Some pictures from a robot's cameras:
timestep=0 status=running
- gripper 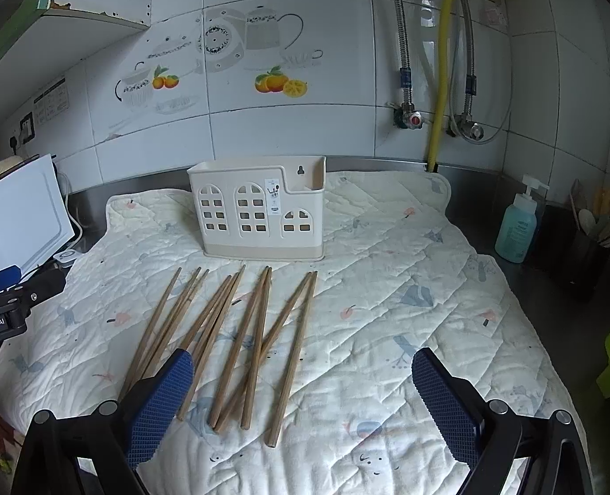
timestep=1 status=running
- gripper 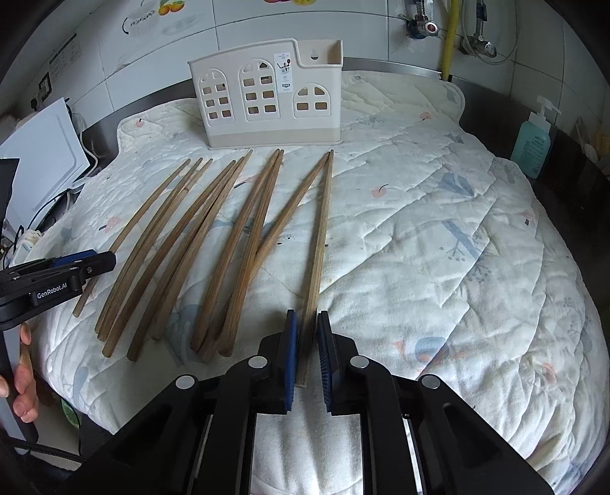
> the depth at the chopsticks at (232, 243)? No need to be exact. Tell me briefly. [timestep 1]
Looks like 164 millimeters.
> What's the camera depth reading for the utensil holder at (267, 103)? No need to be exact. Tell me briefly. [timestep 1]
Maybe 235 millimeters.
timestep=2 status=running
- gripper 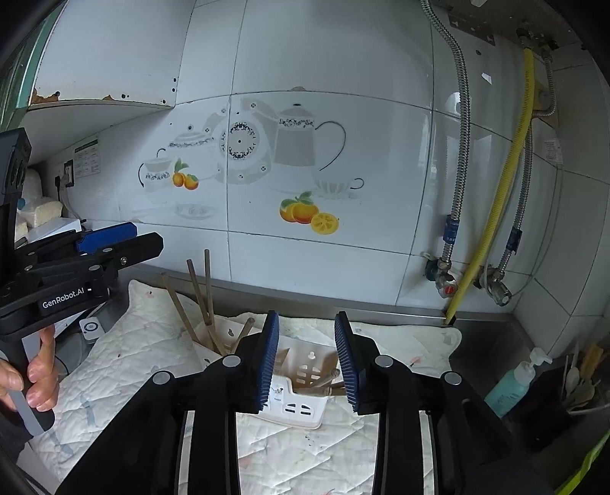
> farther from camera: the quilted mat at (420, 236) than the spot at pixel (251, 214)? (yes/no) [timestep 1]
No
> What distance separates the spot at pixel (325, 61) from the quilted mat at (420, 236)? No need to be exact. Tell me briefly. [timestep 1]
Somewhere around 259 millimeters.
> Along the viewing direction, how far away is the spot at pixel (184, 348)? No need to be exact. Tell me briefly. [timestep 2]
Its depth is about 414 millimeters.
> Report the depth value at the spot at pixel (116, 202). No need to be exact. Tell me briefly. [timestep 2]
Depth: 435 millimeters.
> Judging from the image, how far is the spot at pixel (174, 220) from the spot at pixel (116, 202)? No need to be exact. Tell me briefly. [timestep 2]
Somewhere around 208 millimeters.
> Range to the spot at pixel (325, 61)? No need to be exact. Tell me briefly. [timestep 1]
Roughly 225 millimeters from the viewpoint.
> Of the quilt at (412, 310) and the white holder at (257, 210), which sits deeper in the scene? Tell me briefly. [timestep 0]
I think the white holder.
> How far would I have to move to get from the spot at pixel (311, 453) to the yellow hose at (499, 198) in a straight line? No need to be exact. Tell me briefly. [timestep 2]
I get 472 millimeters.
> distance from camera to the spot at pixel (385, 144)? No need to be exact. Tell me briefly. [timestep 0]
It's 514 millimeters away.
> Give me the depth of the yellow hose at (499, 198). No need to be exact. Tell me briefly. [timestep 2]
Roughly 257 millimeters from the viewpoint.
